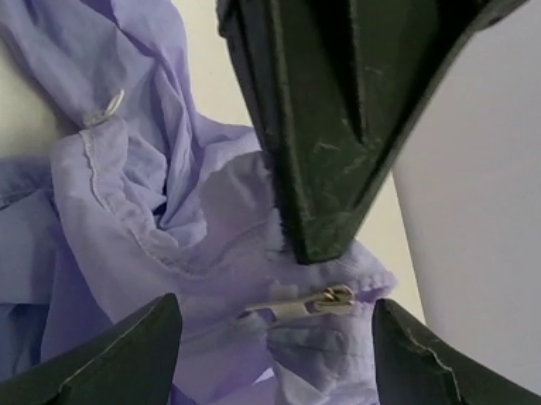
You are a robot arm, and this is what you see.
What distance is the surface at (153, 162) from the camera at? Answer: About 358 millimeters.
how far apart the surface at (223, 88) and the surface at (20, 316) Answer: About 315 millimeters.
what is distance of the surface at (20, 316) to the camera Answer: About 273 millimeters.
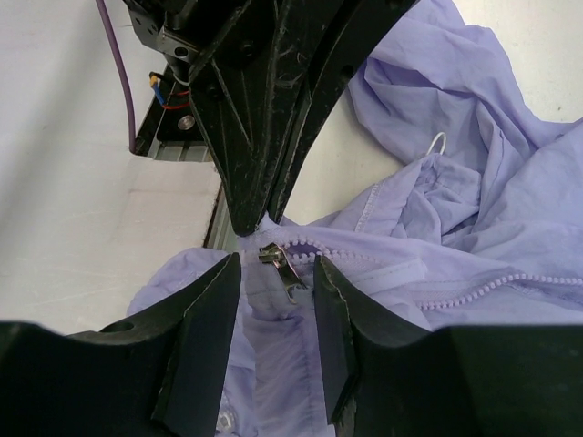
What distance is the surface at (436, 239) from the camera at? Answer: About 241 millimeters.
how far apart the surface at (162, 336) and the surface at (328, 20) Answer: About 121 millimeters.
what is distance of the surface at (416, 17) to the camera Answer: About 335 millimeters.
